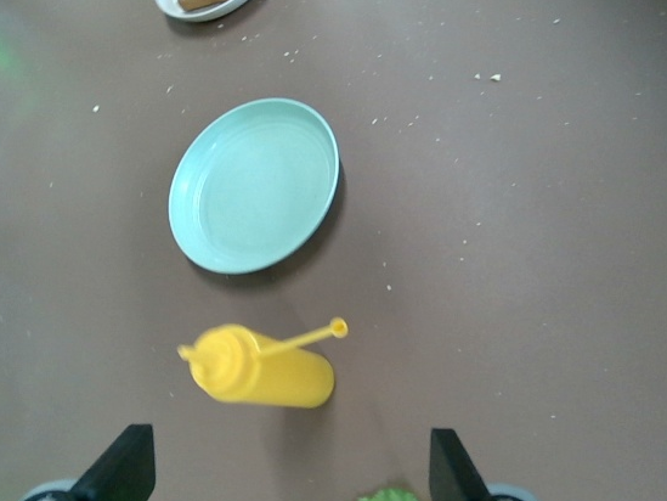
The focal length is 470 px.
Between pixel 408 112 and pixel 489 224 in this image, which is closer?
pixel 489 224

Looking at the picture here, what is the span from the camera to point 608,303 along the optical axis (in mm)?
358

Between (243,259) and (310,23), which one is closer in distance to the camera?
(243,259)

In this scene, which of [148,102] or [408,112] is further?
[148,102]

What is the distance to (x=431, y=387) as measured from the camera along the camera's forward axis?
1.248ft

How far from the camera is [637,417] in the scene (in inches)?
12.88

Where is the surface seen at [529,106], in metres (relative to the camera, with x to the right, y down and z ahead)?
(0.179, -0.132, 0.436)

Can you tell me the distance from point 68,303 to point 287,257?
28.9cm

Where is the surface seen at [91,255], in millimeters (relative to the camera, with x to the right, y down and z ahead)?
(-295, 7, 566)

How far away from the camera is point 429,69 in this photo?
488 mm

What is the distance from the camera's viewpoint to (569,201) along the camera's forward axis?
39.4 centimetres

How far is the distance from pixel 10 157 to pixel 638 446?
83.4cm

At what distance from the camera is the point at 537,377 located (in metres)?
0.36

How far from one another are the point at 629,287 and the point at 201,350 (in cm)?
31.7

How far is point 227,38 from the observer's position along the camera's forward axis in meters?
0.61

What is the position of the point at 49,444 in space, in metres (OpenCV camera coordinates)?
(-0.309, 0.210, 0.494)

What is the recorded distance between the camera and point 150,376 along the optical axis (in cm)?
47.9

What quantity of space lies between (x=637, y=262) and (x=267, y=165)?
354 mm

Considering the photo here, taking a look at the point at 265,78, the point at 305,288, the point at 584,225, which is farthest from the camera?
the point at 265,78

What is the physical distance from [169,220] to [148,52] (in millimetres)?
280

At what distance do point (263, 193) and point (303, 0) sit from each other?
10.50 inches

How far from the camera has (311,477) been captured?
0.39 metres

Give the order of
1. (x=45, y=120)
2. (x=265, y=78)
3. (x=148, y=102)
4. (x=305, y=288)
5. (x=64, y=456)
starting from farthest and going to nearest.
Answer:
(x=45, y=120) → (x=148, y=102) → (x=265, y=78) → (x=64, y=456) → (x=305, y=288)
